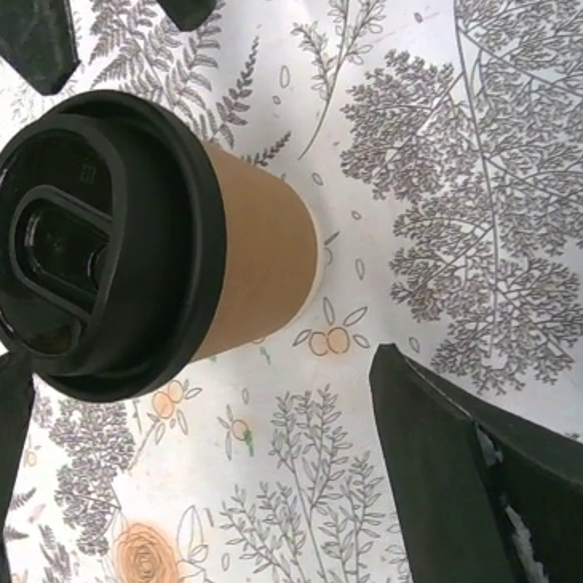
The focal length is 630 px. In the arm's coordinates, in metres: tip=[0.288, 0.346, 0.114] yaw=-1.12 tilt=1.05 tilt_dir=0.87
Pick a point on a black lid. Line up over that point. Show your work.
Black lid: pixel (91, 321)
Where the gripper would land: (359, 347)
Gap right in the image ≈ -0.020 m
Gap up in the image ≈ 0.011 m
Image right, in the arm's axes = (cos(yaw), sin(yaw)) = (cos(-1.12), sin(-1.12)) = (0.436, -0.900)
Image up, in the arm's axes = (-sin(yaw), cos(yaw)) = (0.900, 0.436)
Move = gap right × image right + gap up × image up = -0.020 × (0.436, -0.900) + 0.011 × (0.900, 0.436) = (0.001, 0.023) m
New position = tip + move = (0.288, 0.346) + (0.001, 0.023) = (0.289, 0.369) m
Distance to move = √(0.001² + 0.023²) = 0.023 m
Already lined up (within 0.02 m)? 0.023 ≥ 0.02, so no
